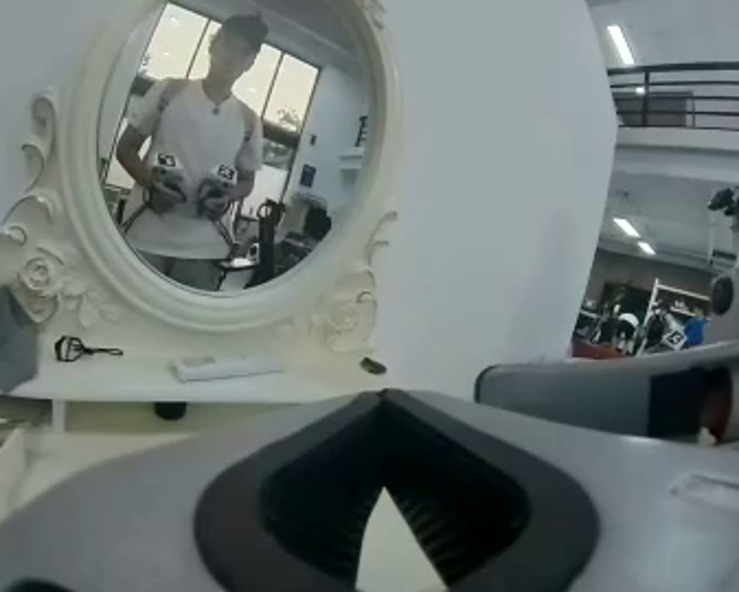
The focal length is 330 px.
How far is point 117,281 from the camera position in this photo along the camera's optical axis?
0.407 metres

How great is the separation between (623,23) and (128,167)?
5613 mm

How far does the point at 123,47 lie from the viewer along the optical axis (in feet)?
1.048

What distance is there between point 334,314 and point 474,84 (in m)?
0.618

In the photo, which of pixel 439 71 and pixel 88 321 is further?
pixel 439 71

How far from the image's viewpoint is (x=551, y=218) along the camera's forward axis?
107.3 centimetres

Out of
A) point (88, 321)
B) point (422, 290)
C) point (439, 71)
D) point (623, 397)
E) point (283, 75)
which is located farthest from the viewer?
point (422, 290)

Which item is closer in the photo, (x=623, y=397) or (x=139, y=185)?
(x=623, y=397)

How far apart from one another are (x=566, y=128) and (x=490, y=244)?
61.5 centimetres

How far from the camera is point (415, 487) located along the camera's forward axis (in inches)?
3.90

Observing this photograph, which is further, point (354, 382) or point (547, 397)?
point (354, 382)

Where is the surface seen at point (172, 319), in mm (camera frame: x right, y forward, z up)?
(-298, 467, -43)

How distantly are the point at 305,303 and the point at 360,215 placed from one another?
19.0cm

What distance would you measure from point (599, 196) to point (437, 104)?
1256mm

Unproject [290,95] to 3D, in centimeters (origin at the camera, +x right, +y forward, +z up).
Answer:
(-13.9, 49.6, 34.2)

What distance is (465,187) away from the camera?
74.2 centimetres

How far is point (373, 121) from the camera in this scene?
0.576 meters

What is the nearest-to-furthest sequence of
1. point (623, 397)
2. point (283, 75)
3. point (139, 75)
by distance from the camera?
point (623, 397)
point (139, 75)
point (283, 75)

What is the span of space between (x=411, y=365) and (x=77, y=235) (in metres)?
0.717

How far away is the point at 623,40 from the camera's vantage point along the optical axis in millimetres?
3027

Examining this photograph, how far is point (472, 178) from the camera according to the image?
2.449ft

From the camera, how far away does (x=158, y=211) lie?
446mm

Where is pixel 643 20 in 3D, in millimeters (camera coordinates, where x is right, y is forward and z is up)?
(3629, 2606, 3391)
